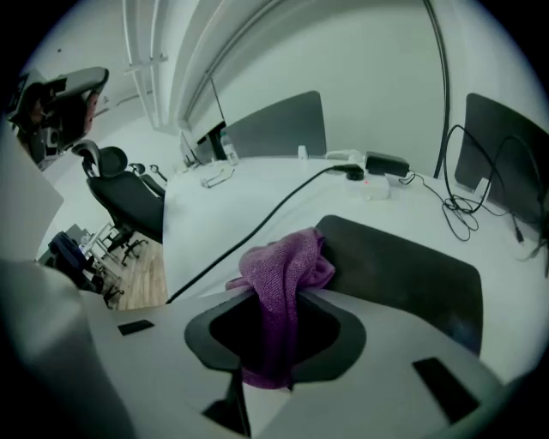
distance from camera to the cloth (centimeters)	9.7
